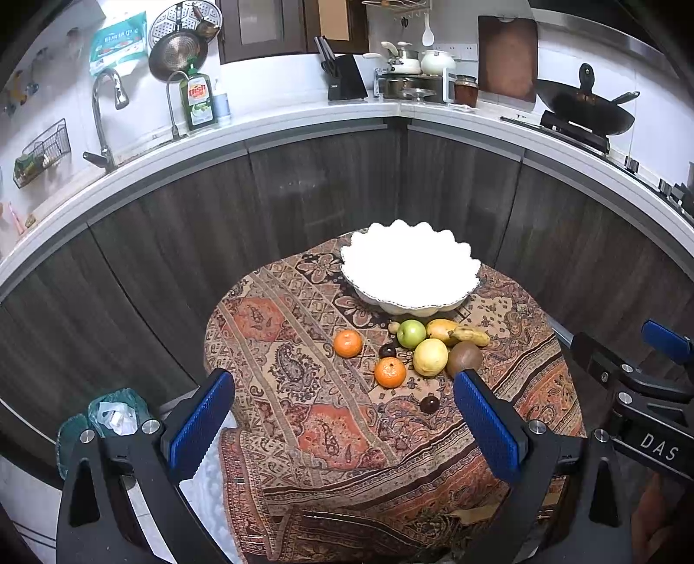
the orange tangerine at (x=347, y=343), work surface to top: 0.031 m
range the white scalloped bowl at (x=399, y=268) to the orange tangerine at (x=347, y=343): 0.244 m
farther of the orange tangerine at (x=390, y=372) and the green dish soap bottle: the green dish soap bottle
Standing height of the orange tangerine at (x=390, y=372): 0.033 m
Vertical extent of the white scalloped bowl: 0.059 m
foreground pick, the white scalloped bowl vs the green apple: the green apple
